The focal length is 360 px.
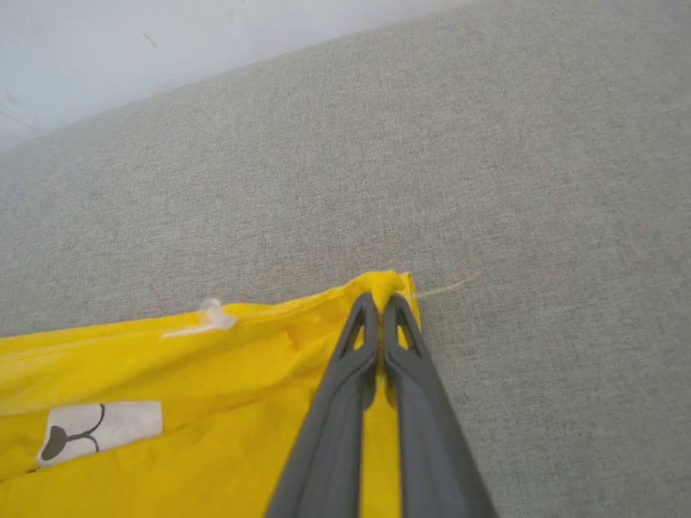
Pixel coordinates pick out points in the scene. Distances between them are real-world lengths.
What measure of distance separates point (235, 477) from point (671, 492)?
0.615ft

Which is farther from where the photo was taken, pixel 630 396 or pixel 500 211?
pixel 500 211

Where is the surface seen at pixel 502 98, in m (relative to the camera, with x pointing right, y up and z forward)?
(0.105, 0.108, 0.228)

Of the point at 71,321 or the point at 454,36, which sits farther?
the point at 454,36

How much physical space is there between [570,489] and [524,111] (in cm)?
20.9

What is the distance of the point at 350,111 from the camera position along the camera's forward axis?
260 mm

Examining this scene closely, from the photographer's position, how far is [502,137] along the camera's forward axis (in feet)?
0.696

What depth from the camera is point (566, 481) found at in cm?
13.9

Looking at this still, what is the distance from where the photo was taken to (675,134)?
0.186 metres

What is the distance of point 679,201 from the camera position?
16.8 centimetres

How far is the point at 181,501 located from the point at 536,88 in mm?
311

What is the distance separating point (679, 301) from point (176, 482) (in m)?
0.254

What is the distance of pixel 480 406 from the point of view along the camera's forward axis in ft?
0.514

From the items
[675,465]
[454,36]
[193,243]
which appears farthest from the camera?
[454,36]

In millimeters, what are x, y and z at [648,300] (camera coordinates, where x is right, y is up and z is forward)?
(143, -20, 153)

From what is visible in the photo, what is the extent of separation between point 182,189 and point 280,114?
0.092 metres

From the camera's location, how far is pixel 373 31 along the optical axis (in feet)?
1.059

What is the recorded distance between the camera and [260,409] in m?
0.177

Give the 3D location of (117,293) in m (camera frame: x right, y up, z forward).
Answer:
(-0.145, -0.022, 0.238)

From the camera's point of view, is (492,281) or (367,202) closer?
(492,281)

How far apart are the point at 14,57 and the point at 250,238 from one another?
45.9cm

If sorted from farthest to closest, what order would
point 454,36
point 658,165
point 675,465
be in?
point 454,36 → point 658,165 → point 675,465

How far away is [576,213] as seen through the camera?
0.178m
